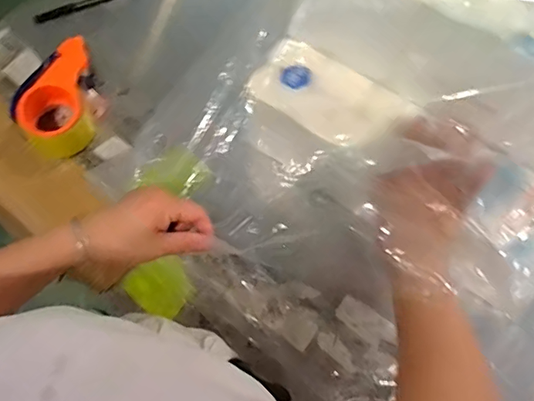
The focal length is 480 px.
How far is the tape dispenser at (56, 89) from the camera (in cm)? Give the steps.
Edges: (68, 38), (68, 159)
Actual span ≈ 17.0 cm
Span in pixels = 159 - 38 = 121 px
Depth = focal length × actual span / span in pixels = 480 × 17.0 / 121 = 67.4 cm
